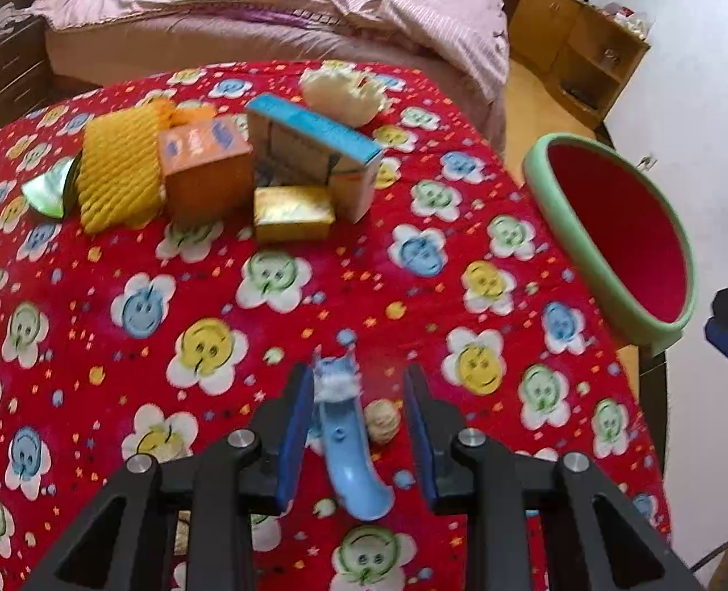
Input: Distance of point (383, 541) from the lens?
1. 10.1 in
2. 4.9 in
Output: 2.
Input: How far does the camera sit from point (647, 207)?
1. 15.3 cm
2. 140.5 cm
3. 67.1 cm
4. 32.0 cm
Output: 4.
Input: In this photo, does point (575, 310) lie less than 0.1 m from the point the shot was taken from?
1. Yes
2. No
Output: 2.
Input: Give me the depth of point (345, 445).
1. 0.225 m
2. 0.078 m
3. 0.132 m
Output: 3.
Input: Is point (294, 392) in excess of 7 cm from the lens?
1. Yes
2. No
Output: 1.
